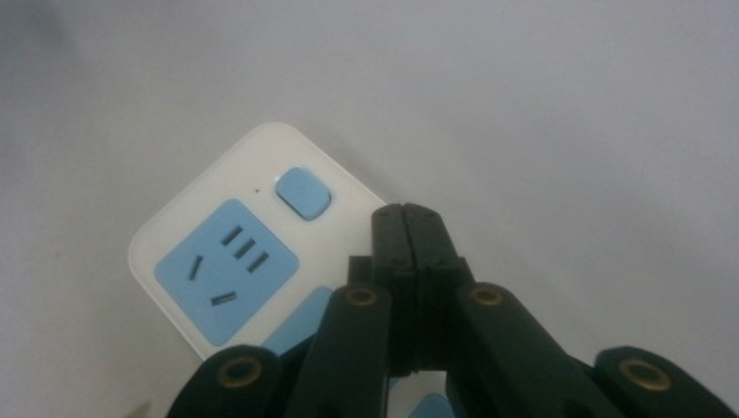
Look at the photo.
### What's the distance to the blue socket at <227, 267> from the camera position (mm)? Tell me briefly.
I'd say 115 millimetres.

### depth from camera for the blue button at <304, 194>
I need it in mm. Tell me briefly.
Roughly 121 millimetres from the viewpoint.

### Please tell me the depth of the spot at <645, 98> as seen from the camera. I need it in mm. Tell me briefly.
It's about 163 millimetres away.

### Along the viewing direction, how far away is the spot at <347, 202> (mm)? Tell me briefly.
120 millimetres or so.

